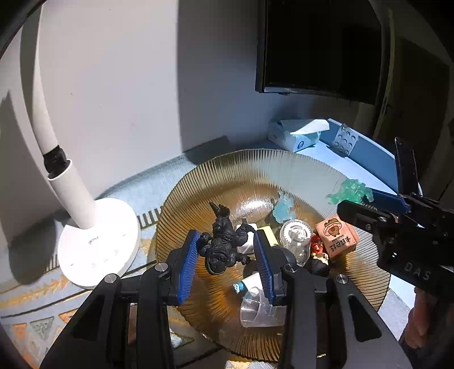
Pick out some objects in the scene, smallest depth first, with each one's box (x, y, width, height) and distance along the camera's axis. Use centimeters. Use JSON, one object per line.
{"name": "clear plastic cup", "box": [240, 287, 46, 41], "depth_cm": 12.3}
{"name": "red figurine", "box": [311, 234, 13, 20], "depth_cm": 18.0}
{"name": "orange box", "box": [316, 214, 43, 44], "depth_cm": 18.2}
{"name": "clear round plastic container", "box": [279, 219, 33, 48], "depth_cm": 21.1}
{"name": "light blue crystal figurine", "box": [272, 190, 24, 33], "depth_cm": 23.6}
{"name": "amber glass bowl", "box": [156, 149, 234, 212], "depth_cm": 27.5}
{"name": "tissue pack", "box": [268, 119, 61, 33], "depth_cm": 37.1}

